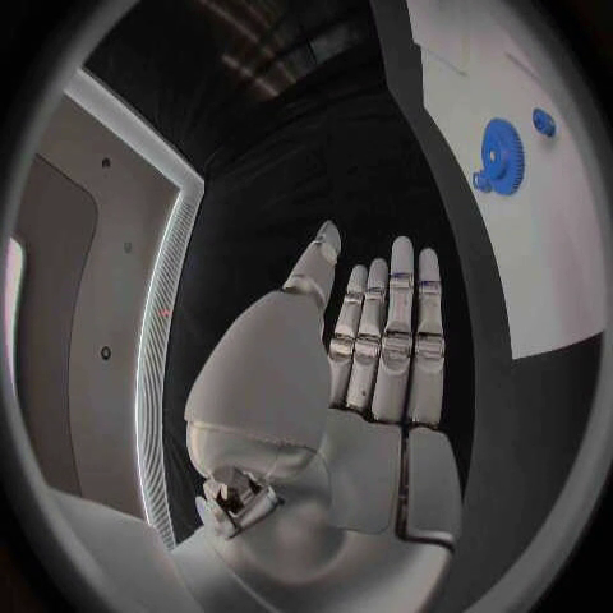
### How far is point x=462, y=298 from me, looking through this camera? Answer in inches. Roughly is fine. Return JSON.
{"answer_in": 17}

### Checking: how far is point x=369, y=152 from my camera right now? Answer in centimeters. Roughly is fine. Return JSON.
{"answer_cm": 72}

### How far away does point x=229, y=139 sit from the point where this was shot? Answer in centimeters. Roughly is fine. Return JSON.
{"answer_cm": 114}

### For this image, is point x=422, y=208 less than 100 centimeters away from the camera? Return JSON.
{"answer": true}

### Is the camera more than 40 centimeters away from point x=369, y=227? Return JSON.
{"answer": true}

